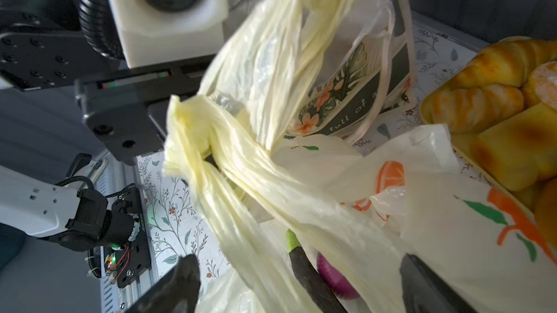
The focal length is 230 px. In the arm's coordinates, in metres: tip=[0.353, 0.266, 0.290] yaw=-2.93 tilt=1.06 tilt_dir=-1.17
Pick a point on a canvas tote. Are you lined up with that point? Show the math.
Canvas tote: at (343, 93)
Going straight down, the gripper lands at: (359, 282)
Offset right in the image ≈ 0.017 m, ignoring height (the point only appears left of the landing spot because of the viewpoint)
Offset up in the image ≈ 0.190 m
Image right, in the arm's axes = (cos(yaw), sin(yaw)) = (cos(-2.93), sin(-2.93)) = (-0.978, -0.210)
Image up, in the arm's axes = (-sin(yaw), cos(yaw)) = (0.210, -0.978)
Move = offset right × image right + offset up × image up = 0.017 × (-0.978, -0.210) + 0.190 × (0.210, -0.978) = (0.023, -0.189) m
Goal = tip + move = (0.353, 0.266) + (0.023, -0.189) = (0.376, 0.077) m
Length of the move = √(0.023² + (-0.189)²) = 0.190 m
Lined up (within 0.02 m)? 0.190 ≥ 0.02, so no
